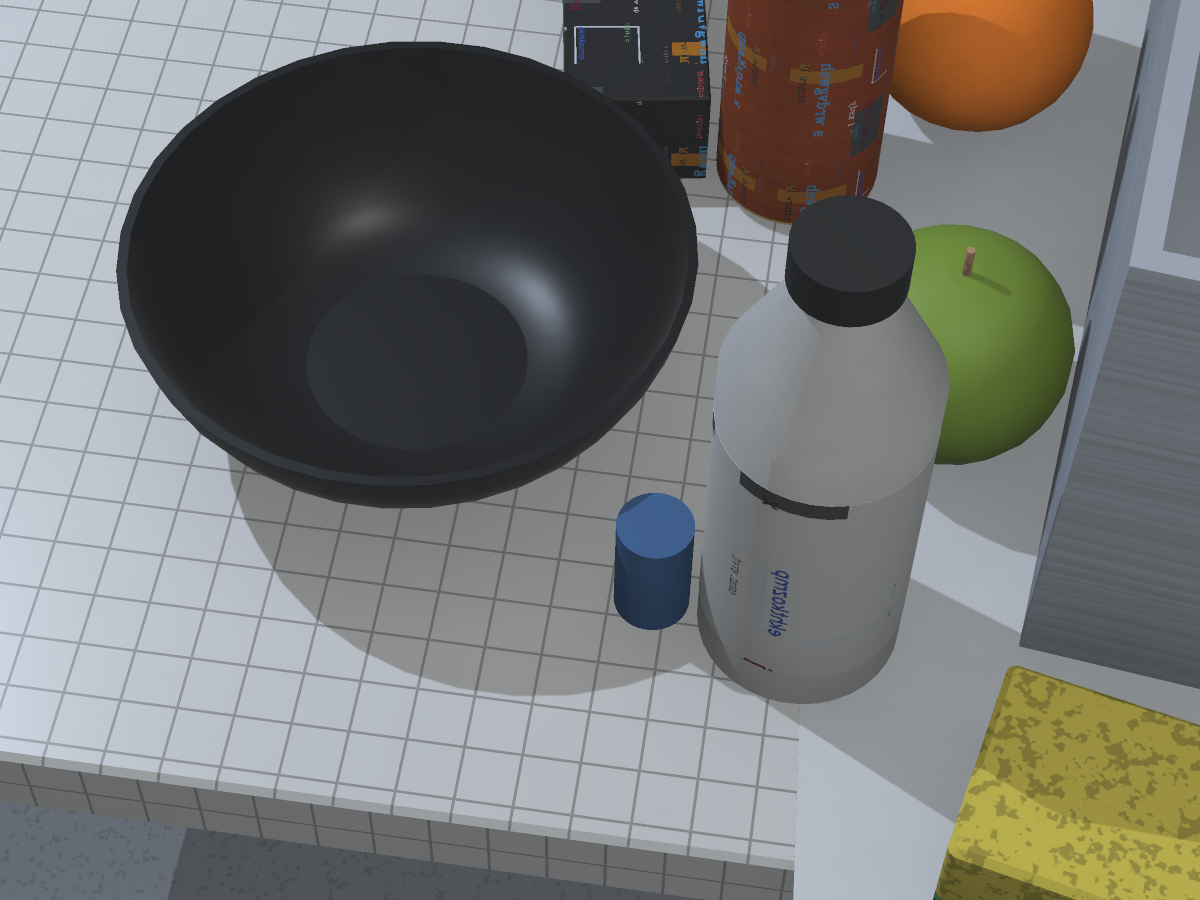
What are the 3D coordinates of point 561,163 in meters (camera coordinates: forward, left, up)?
(0.772, 0.012, 0.090)

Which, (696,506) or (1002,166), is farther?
(1002,166)

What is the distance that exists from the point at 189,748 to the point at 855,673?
0.187 metres

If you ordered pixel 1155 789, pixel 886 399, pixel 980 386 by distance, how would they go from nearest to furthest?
pixel 886 399 → pixel 1155 789 → pixel 980 386

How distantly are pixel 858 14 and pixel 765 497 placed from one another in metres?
0.175

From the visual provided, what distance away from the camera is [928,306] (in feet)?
2.292

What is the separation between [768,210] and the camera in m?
0.792

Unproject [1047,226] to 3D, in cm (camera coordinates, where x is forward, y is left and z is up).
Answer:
(80.1, -14.6, 7.3)

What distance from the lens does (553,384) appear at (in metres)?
0.754

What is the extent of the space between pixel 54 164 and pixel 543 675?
254 millimetres

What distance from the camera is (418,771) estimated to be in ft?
2.238

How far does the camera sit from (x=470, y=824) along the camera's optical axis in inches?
26.56

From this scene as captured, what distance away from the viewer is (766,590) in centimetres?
65.3

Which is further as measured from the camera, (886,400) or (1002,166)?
(1002,166)

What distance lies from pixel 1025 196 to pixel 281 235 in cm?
24.3

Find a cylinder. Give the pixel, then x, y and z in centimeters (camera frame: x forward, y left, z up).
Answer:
(653,560), at (68.0, -1.5, -3.1)

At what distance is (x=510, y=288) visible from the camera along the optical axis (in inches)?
30.59

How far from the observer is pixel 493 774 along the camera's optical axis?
0.682 m
